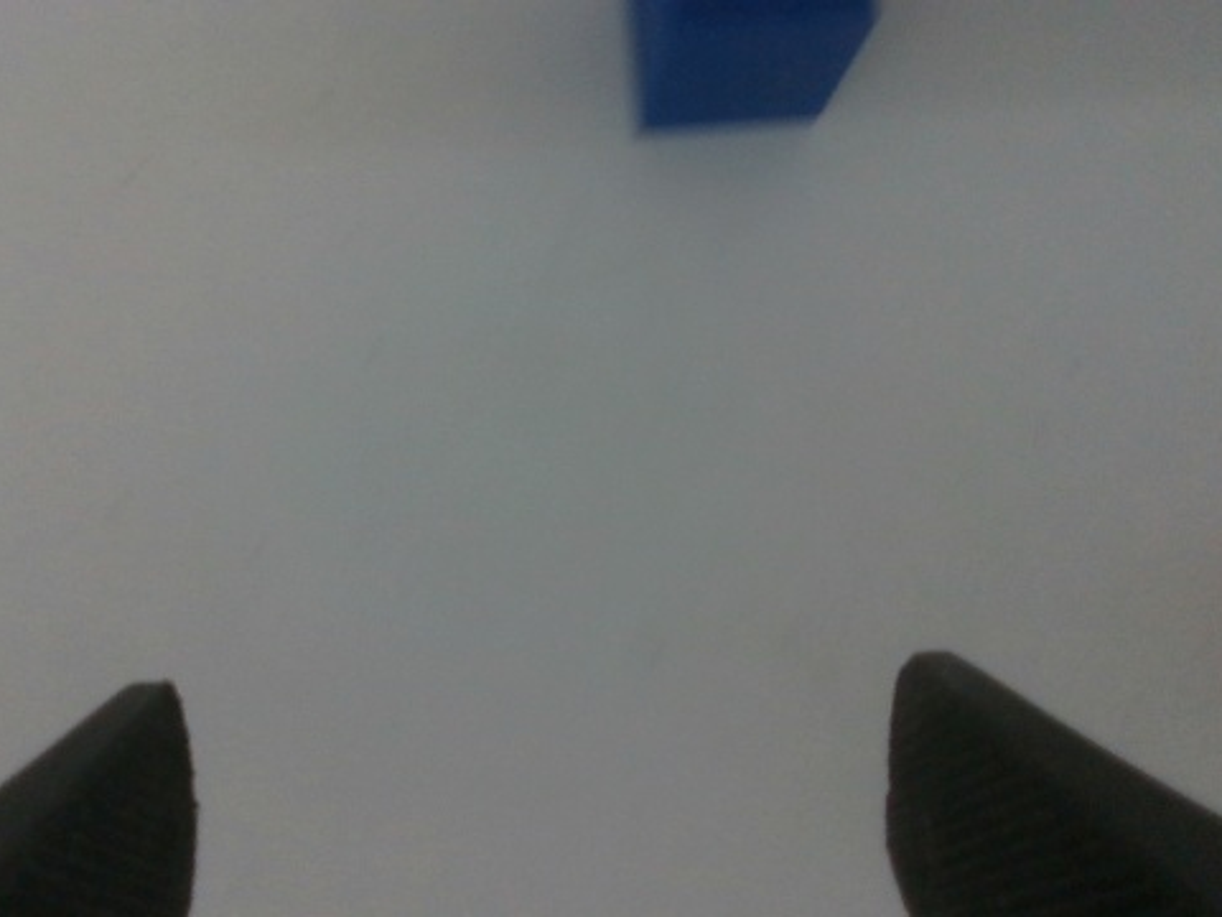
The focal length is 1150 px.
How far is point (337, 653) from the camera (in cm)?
29.4
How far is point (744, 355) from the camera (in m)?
0.311
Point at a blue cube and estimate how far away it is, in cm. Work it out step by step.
Pixel: (737, 59)
Edge pixels: (635, 64), (849, 64)
Size in pixels = 849 - 635 = 214 px
Real size ≈ 5.5 cm
Distance = focal length × real size / size in pixels = 1150 × 5.5 / 214 = 29.6 cm
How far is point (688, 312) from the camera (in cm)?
31.4
